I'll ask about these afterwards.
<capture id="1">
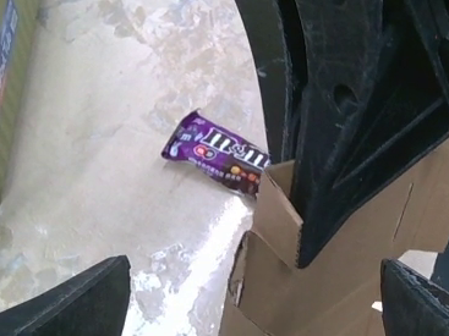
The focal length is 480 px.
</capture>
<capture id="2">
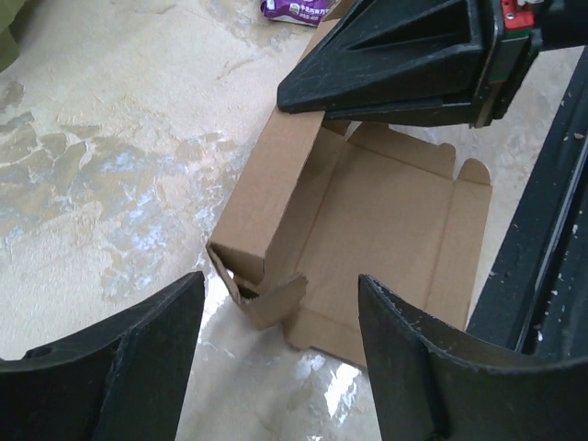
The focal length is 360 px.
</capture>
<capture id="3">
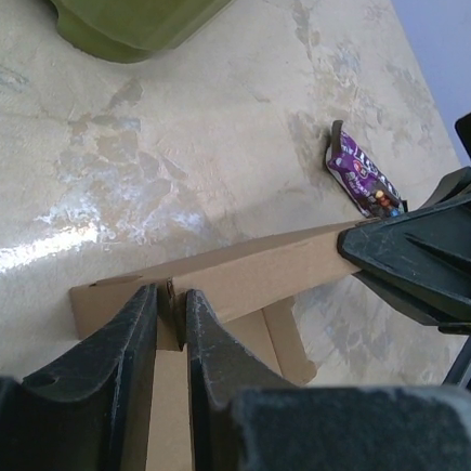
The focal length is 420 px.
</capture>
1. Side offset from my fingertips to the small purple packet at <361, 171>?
Right: 6.2 inches
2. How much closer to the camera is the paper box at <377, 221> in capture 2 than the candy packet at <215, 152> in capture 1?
6.8 inches
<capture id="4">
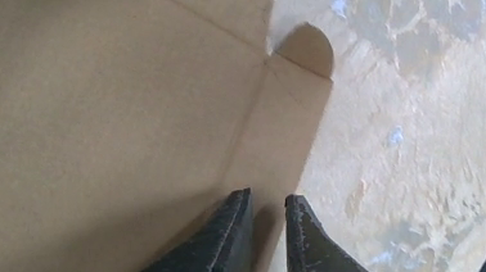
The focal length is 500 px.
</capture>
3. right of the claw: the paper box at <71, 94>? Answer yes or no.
No
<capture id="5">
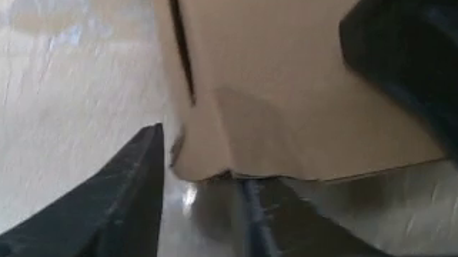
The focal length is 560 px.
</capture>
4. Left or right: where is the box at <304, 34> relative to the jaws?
Right
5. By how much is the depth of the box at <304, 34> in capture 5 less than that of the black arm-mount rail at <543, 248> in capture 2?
4.3 inches
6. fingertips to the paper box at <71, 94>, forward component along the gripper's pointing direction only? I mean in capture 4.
0.6 inches
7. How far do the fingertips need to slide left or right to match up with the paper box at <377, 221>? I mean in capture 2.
Right: 2.4 inches
